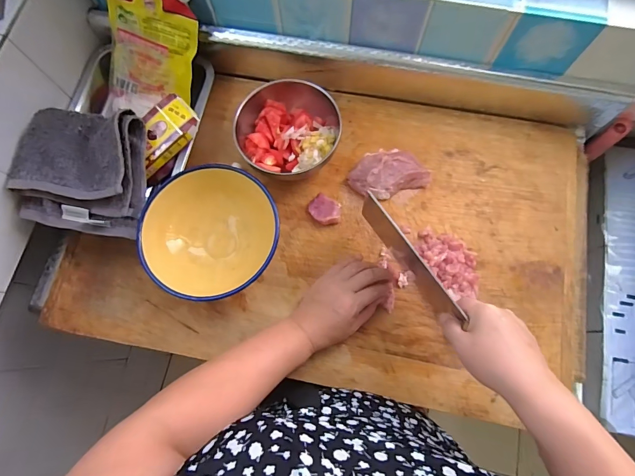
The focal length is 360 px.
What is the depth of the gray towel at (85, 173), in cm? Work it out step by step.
Edges: (6, 179), (146, 179)
True span ≈ 18.5 cm
Span in pixels = 146 − 6 = 140 px
Depth = focal length × true span / span in pixels = 360 × 18.5 / 140 = 47.6 cm
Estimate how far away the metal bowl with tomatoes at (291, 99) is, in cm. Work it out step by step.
Edges: (232, 129), (341, 129)
True span ≈ 16.3 cm
Span in pixels = 341 − 232 = 109 px
Depth = focal length × true span / span in pixels = 360 × 16.3 / 109 = 53.8 cm
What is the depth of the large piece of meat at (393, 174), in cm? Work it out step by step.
Edges: (349, 187), (420, 164)
True span ≈ 10.9 cm
Span in pixels = √((420 − 349)² + (187 − 164)²) = 75 px
Depth = focal length × true span / span in pixels = 360 × 10.9 / 75 = 52.3 cm
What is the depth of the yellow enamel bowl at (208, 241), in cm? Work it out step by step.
Edges: (136, 232), (279, 232)
True span ≈ 19.5 cm
Span in pixels = 279 − 136 = 143 px
Depth = focal length × true span / span in pixels = 360 × 19.5 / 143 = 49.1 cm
